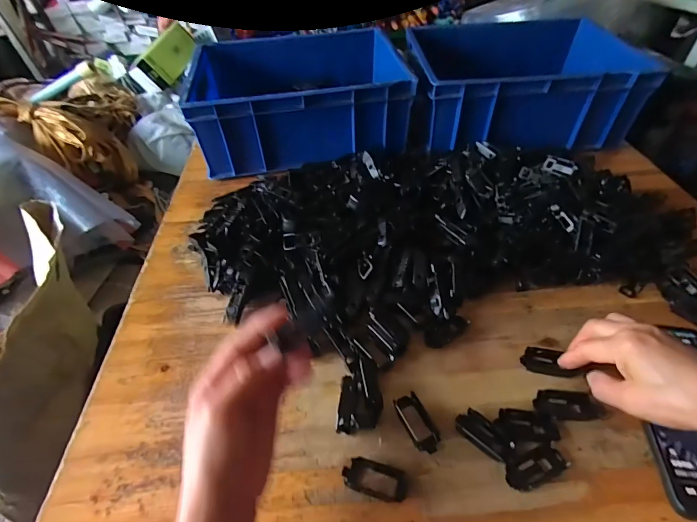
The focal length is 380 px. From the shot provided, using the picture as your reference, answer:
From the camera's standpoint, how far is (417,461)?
317 millimetres

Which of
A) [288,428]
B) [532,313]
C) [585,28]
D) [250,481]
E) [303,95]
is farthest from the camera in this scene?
[585,28]

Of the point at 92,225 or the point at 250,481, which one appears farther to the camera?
the point at 92,225

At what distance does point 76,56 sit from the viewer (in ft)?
5.614

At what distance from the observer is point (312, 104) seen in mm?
548

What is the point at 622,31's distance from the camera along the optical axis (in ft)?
4.065

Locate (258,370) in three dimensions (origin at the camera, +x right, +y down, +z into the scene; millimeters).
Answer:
(-60, 74, 257)

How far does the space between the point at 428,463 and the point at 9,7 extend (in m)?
2.081

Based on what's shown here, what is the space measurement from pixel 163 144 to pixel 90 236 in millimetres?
455

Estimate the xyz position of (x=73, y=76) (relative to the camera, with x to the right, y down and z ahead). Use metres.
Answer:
(-0.893, -0.601, 1.246)

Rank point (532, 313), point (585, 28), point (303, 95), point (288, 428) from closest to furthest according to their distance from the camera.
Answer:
point (288, 428) → point (532, 313) → point (303, 95) → point (585, 28)

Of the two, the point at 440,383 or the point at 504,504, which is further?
the point at 440,383

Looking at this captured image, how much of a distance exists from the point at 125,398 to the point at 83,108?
1402mm

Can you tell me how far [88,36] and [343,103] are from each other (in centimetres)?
169.6

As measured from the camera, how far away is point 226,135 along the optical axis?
1.836 feet

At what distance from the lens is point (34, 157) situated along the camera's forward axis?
114.5 cm

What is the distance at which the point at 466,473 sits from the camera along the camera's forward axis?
0.310m

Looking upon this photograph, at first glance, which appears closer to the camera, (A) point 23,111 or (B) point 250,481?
(B) point 250,481

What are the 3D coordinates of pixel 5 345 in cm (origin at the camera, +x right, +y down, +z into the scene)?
(-50.4, 12.4, 56.2)

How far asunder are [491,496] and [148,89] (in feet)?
5.673

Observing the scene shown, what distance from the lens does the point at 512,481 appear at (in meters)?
0.299

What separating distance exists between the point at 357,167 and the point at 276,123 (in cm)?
13.3

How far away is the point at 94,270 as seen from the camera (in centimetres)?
135.6
